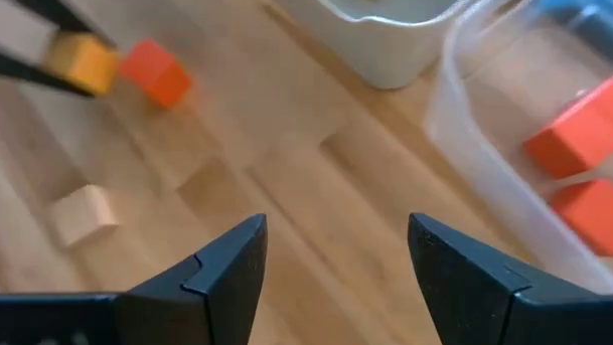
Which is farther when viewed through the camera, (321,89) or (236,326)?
(321,89)

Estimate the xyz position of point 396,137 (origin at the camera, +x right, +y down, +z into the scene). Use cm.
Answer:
(5.9, -2.3, 21.4)

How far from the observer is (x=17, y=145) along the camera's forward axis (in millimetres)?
244

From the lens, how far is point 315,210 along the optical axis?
0.685ft

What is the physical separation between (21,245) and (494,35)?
1.169ft

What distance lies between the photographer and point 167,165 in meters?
0.23

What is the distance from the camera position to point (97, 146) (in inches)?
9.32

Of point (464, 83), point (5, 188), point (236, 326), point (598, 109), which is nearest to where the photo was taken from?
point (236, 326)

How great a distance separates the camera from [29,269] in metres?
0.22

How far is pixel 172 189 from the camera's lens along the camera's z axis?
22.3cm

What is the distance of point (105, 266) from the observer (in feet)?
0.71

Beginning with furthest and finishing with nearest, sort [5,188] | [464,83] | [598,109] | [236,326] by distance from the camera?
[5,188] → [464,83] → [598,109] → [236,326]

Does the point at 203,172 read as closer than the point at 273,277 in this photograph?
No

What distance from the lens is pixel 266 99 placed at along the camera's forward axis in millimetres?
231

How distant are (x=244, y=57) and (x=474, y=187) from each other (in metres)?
0.18

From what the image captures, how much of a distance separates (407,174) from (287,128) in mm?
85

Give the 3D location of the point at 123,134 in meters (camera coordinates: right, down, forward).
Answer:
(-0.133, -0.028, 0.237)

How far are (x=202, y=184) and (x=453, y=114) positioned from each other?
160mm

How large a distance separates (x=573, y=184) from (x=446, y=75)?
0.369ft

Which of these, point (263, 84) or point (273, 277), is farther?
point (263, 84)

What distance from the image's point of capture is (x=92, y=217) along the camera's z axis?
0.21 m

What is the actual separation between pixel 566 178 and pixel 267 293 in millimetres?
196

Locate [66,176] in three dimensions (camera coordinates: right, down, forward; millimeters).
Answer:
(-172, 3, 234)
